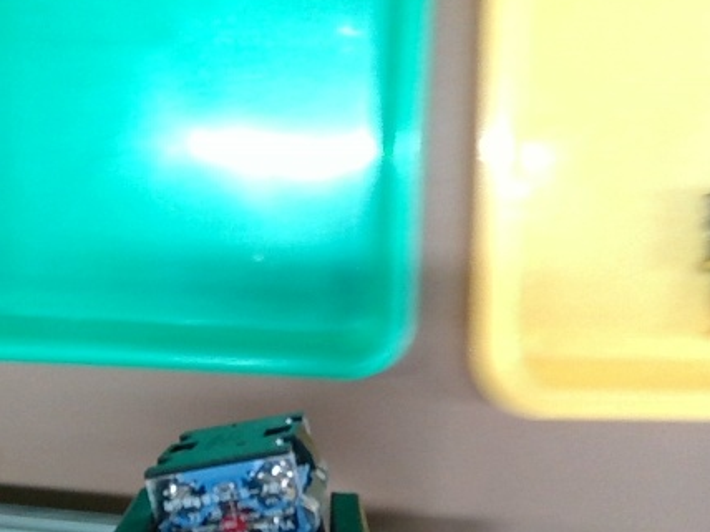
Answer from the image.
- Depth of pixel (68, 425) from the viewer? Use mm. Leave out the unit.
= 347
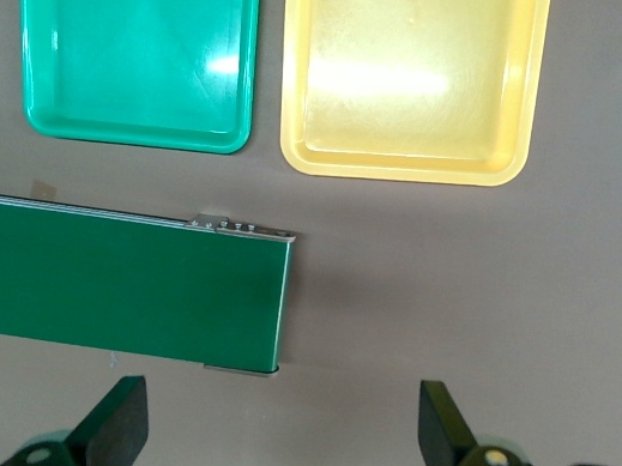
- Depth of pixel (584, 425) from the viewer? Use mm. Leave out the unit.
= 583
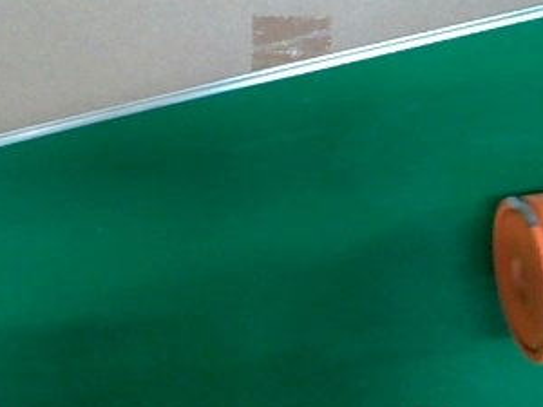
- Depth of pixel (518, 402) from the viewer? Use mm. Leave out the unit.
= 218
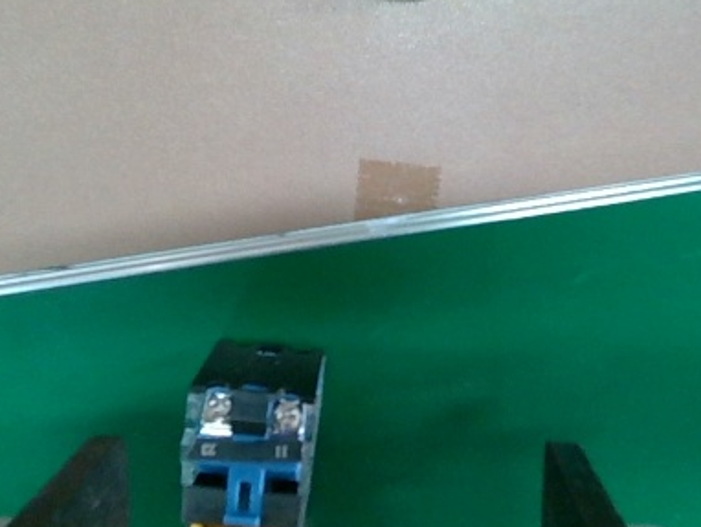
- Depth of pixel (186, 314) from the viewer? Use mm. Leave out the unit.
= 193
